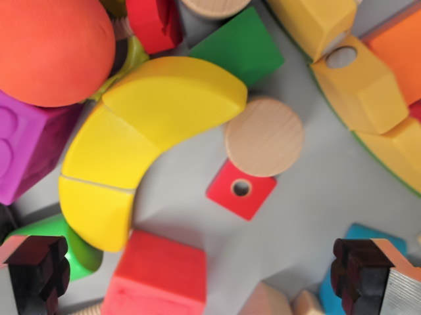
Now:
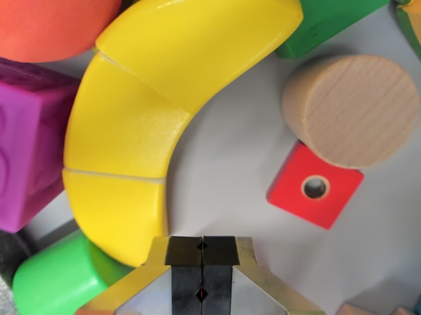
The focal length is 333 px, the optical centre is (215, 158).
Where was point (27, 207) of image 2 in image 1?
[19, 187]
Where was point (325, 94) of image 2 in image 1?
[240, 124]
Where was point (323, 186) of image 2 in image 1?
[248, 187]
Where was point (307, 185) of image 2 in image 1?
[236, 185]
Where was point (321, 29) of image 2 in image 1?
[243, 78]
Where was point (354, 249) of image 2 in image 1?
[270, 237]
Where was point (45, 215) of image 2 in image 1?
[28, 196]
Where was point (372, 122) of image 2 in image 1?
[271, 145]
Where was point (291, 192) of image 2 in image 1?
[223, 190]
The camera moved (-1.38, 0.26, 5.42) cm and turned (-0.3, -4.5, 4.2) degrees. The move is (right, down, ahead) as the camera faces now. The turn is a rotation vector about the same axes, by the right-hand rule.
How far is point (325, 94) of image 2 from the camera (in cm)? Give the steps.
Match in image 1: (240, 124)
Lens distortion: small
With the camera's turn undone = (240, 124) rotated by (0.3, 4.5, -4.2) degrees = (264, 119)
Disparity in x = 264 - 325 = -61 px
Pixels from centre = 264 - 215 = 49 px
Depth = (focal length * move right - pixels from centre * move ahead) / disparity = (333 * (-1.38) - 49 * 5.42) / (-61) = (-459.54 - 265.58) / (-61) = -725.12 / (-61) = 11.9 cm
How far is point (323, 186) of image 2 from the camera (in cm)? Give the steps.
Match in image 1: (248, 187)
Lens distortion: small
With the camera's turn undone = (248, 187) rotated by (0.3, 4.5, -4.2) degrees = (277, 182)
Disparity in x = 277 - 323 = -46 px
Pixels from centre = 277 - 215 = 62 px
Depth = (focal length * move right - pixels from centre * move ahead) / disparity = (333 * (-1.38) - 62 * 5.42) / (-46) = (-459.54 - 336.04) / (-46) = -795.58 / (-46) = 17.3 cm
